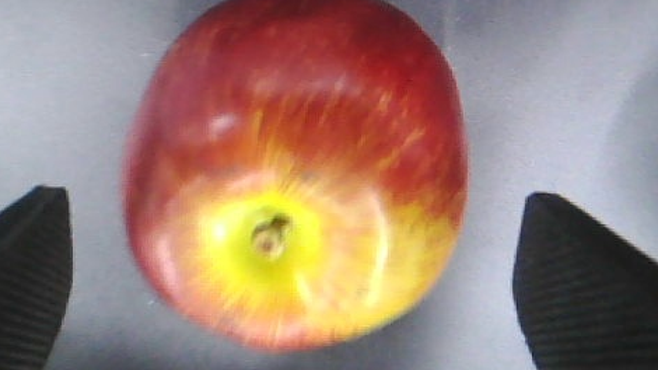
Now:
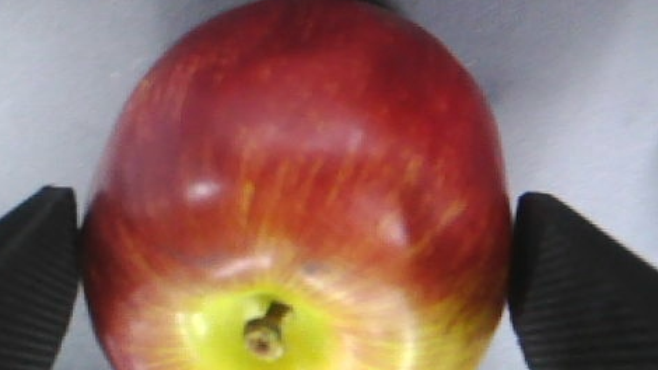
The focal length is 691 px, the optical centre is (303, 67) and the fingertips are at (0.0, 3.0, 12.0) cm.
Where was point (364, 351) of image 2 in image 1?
[347, 245]
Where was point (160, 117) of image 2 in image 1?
[189, 66]
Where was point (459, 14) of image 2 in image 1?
[439, 5]
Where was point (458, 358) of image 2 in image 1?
[421, 256]
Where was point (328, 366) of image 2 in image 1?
[319, 263]
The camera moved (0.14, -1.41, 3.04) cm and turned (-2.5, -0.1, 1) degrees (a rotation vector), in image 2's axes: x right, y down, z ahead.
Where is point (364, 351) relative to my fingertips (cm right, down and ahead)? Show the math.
Same point in image 1: (347, 245)
Lens distortion: small
With the camera's turn undone = (347, 245) rotated by (2.5, 0.1, -1) degrees = (351, 212)
Parallax in y = 212 − 351 = -139 px
Pixels from centre = 212 − 67 = 145 px
Depth = (focal length × move down − pixels from centre × move ahead) / parallax = (691 × (-1.41) − 145 × 3.04) / (-139) = (-974.31 − 440.8) / (-139) = -1415.11 / (-139) = 10.2 cm
Right of the camera = (x − centre x) × depth / focal length = (364 − 303) × 10.2 / 691 = 0.9 cm
Down from the camera = (y − centre y) × depth / focal length = (351 − 67) × 10.2 / 691 = 4.2 cm
From the fingertips = (right, down, depth) − fingertips = (0.9, 4.2, 10.2) − (0.0, 3.0, 12.0) = (0.9, 1.2, -1.8) cm
Would closing now pinch that exact spot? yes
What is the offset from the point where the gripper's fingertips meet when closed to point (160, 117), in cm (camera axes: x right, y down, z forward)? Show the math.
Same point in image 1: (189, 66)
Lens distortion: small
With the camera's turn undone = (189, 66) rotated by (2.5, 0.1, -1) degrees = (190, 38)
Parallax in y = 38 − 117 = -79 px
Pixels from centre = 38 − 67 = -29 px
Depth = (focal length × move down − pixels from centre × move ahead) / parallax = (691 × (-1.41) − (-29) × 3.04) / (-79) = (-974.31 − (-88.16)) / (-79) = -886.15 / (-79) = 11.2 cm
Right of the camera = (x − centre x) × depth / focal length = (160 − 303) × 11.2 / 691 = -2.3 cm
Down from the camera = (y − centre y) × depth / focal length = (117 − 67) × 11.2 / 691 = 0.8 cm
From the fingertips = (right, down, depth) − fingertips = (-2.3, 0.8, 11.2) − (0.0, 3.0, 12.0) = (-2.3, -2.2, -0.8) cm
Would closing now pinch that exact spot? no
